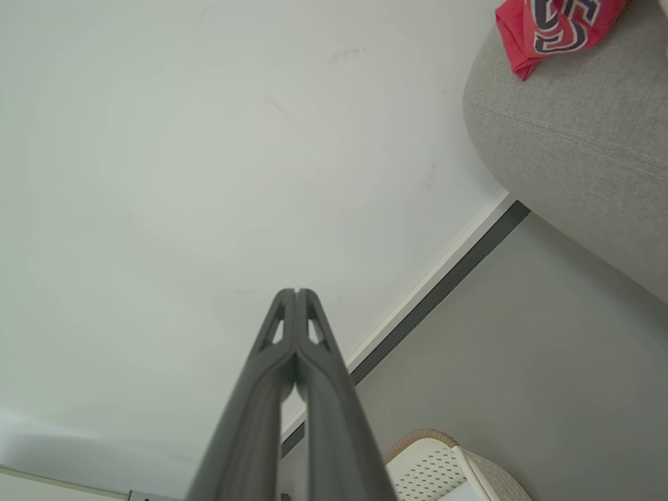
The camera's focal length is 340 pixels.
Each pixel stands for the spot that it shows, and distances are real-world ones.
**Tell me the distance between the spot at pixel (648,216) and the spot at pixel (649,111).**
About 5.9 centimetres

**How much distance separates the camera from the spot at pixel (649,111)?**
About 20.2 centimetres

**If I'm looking through this camera, how far away is the spot at pixel (126,391)?**
About 72.6 centimetres

**Is the spot at pixel (136,69) out past 76 centimetres from the camera?**
No

**I wonder if the spot at pixel (512,152) is further away from the camera than the spot at pixel (122,245).**
No

**If you stretched a string from the spot at pixel (633,261) straight to the spot at pixel (136,69), how long would it be?**
About 58.2 centimetres

**I need the actual distance from the spot at pixel (122,245) to the spot at pixel (512,152), not the on-screen one.**
About 58.8 centimetres

**what depth is the spot at pixel (648,216) at**
About 21.3 centimetres

